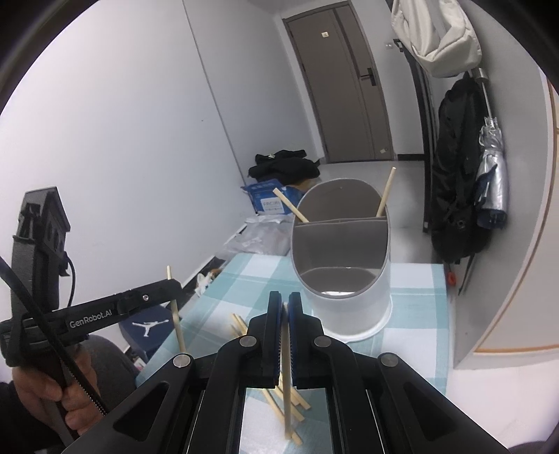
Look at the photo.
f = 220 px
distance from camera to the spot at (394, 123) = 151 cm
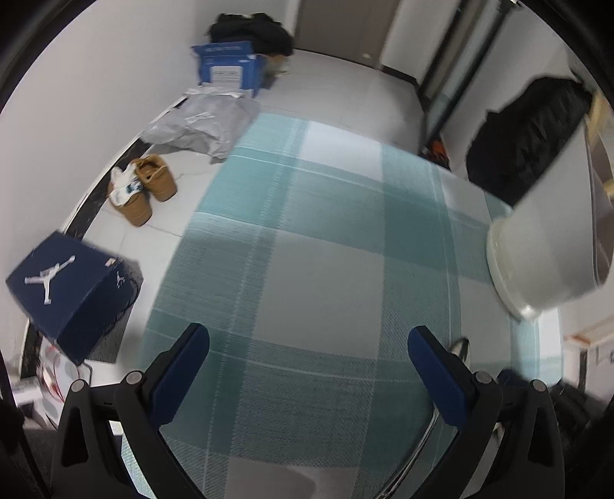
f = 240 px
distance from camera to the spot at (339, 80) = 105 cm
